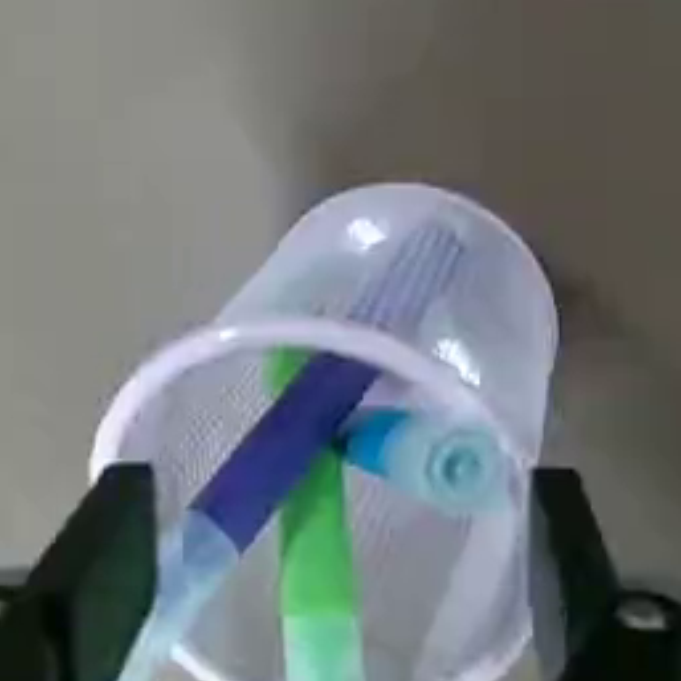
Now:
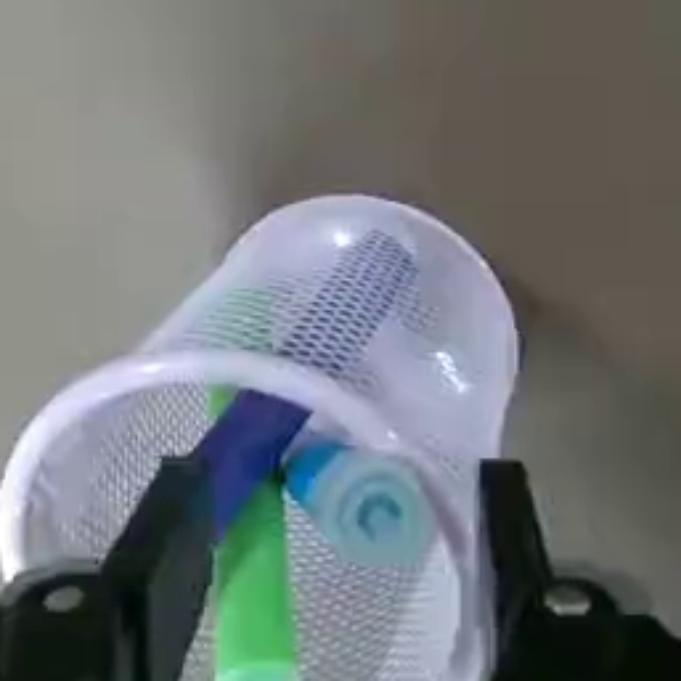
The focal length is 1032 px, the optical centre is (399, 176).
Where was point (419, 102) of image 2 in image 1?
[468, 96]
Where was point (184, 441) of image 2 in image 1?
[258, 403]
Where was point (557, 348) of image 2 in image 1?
[592, 332]
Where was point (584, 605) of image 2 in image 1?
on the gripper
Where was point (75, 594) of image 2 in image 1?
on the gripper
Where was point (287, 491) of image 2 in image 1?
[350, 453]
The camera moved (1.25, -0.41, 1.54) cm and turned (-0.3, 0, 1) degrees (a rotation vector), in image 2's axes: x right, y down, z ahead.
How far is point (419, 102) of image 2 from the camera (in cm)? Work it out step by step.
Match in image 1: (468, 96)
Lens distortion: small
Without the rotation = (468, 96) rotated by (0.3, 0, -1) degrees = (467, 89)
Shift in x = 467 - 419 = 48 px
Pixels from centre = 467 - 399 = 68 px
Depth = (focal length · move right - pixels from centre · move ahead) / shift = (1032 · 1.25 - 68 · 1.54) / 48 = (1290 - 104.72) / 48 = 1185.28 / 48 = 24.7 cm
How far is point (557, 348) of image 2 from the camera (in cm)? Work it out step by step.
Match in image 1: (592, 332)
Lens distortion: small
Without the rotation = (592, 332) rotated by (0.3, 0, -1) degrees = (594, 323)
Shift in x = 594 - 557 = 37 px
Pixels from centre = 594 - 399 = 195 px
Depth = (focal length · move right - pixels from centre · move ahead) / shift = (1032 · 1.25 - 195 · 1.54) / 37 = (1290 - 300.3) / 37 = 989.7 / 37 = 26.7 cm
